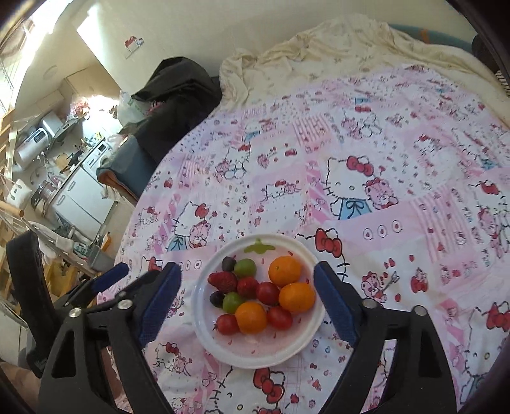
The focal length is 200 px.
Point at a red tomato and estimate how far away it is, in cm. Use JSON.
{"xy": [279, 318], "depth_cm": 21.4}
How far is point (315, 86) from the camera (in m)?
0.609
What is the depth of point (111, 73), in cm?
107.8
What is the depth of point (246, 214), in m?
0.354
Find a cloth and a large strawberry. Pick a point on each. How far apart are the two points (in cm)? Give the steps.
Cloth: at (390, 163), depth ~ 26.3 cm
Large strawberry: at (223, 281), depth ~ 27.1 cm
Offset in the image plane ~ 33.4 cm
Depth offset = 27.1 - 26.3 = 0.8 cm
Distance = sqrt(offset in the image plane**2 + depth offset**2) = sqrt(33.4**2 + 0.8**2) = 33.4 cm
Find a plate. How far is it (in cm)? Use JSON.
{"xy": [271, 347], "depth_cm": 20.6}
